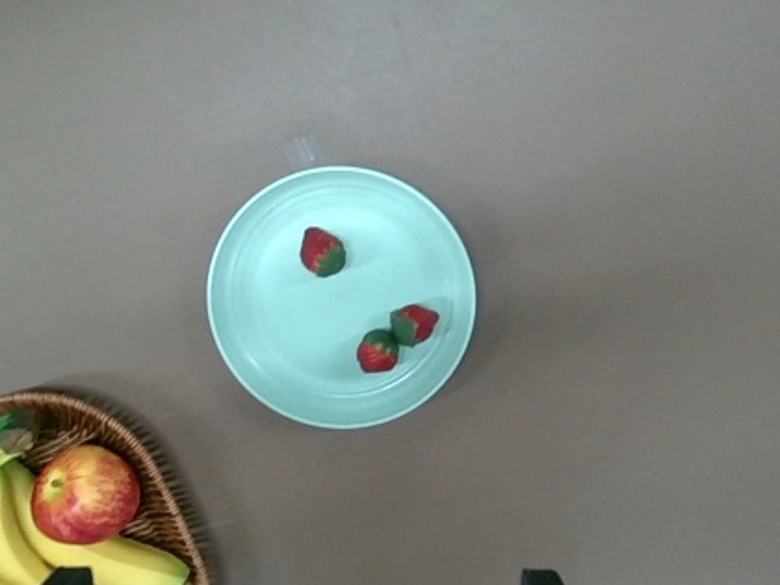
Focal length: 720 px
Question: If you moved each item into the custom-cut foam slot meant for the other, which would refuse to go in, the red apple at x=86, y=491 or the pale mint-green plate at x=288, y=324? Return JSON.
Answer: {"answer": "the pale mint-green plate"}

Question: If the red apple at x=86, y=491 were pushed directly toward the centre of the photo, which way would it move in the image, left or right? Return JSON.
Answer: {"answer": "right"}

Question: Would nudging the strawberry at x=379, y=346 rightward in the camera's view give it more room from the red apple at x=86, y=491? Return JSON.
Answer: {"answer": "yes"}

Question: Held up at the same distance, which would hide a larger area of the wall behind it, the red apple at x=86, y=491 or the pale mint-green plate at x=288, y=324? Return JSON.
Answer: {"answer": "the pale mint-green plate"}

